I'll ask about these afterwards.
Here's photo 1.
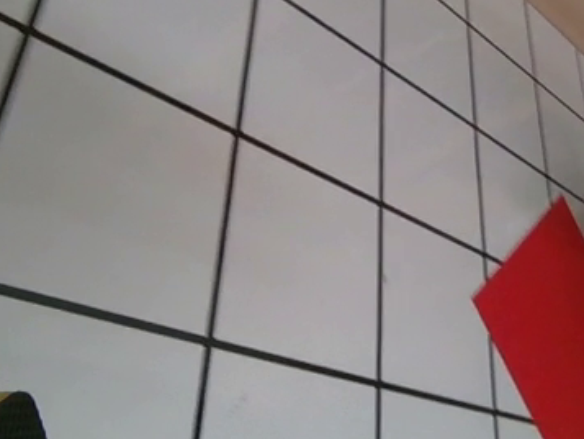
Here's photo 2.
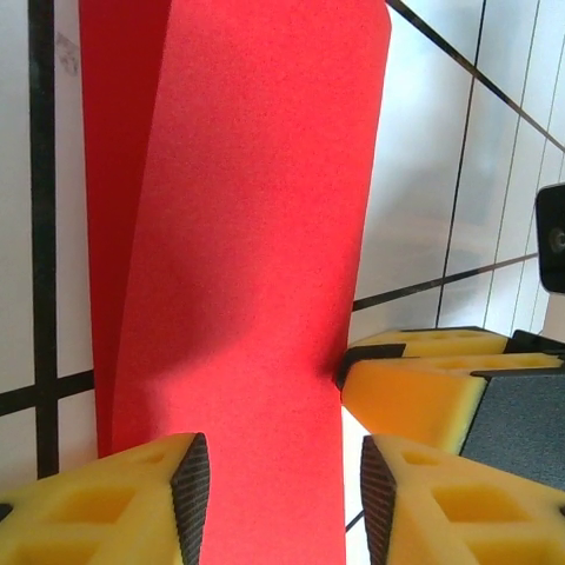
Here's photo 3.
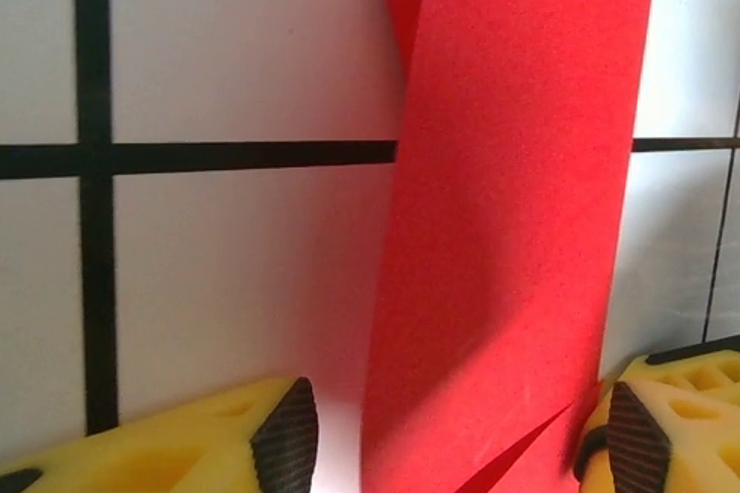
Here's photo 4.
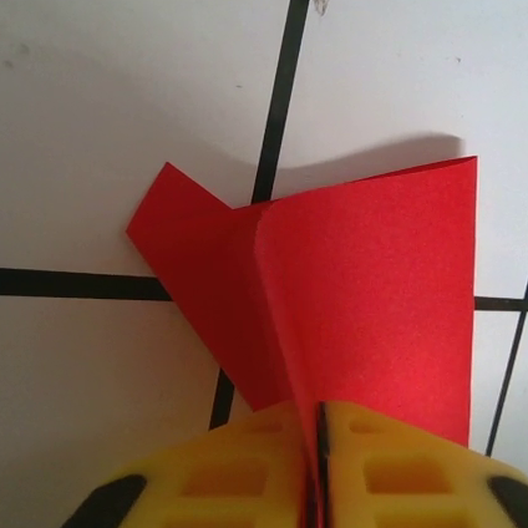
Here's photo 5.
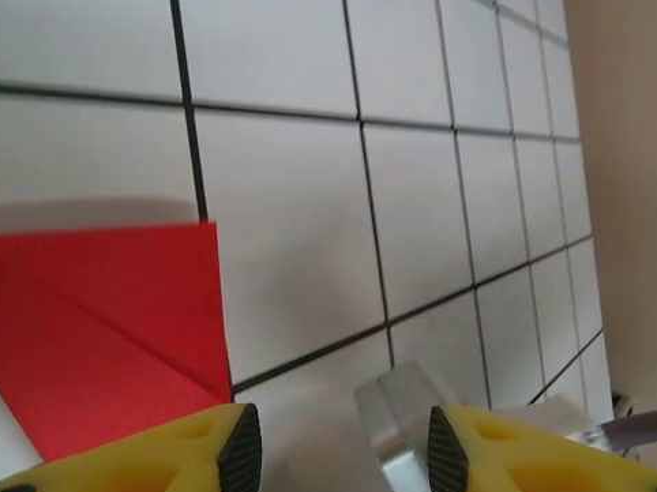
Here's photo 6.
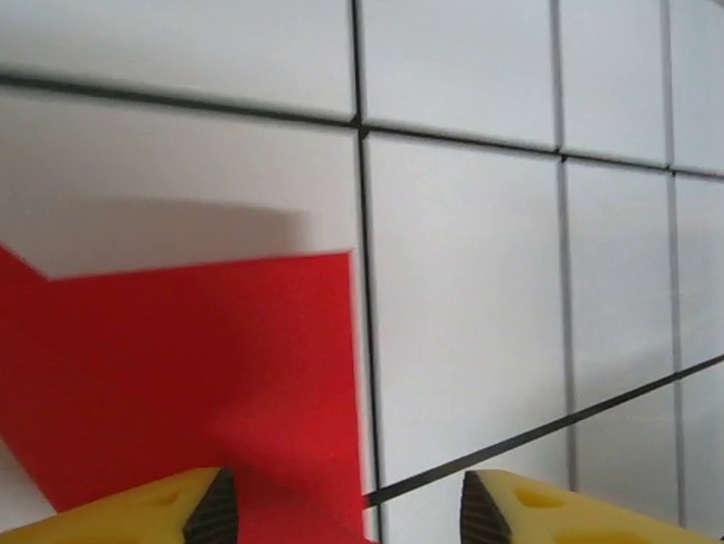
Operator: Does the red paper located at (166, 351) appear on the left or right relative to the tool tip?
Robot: left
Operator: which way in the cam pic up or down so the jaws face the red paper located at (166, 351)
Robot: up
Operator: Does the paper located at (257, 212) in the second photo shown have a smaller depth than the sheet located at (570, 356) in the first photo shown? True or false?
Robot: True.
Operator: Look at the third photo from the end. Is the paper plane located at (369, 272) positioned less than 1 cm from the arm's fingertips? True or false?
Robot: False.
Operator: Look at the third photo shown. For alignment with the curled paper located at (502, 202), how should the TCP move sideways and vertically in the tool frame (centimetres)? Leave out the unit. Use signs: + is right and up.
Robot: (0.7, 2.4)
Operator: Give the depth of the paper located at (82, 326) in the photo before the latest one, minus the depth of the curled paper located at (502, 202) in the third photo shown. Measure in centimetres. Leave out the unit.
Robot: 4.6
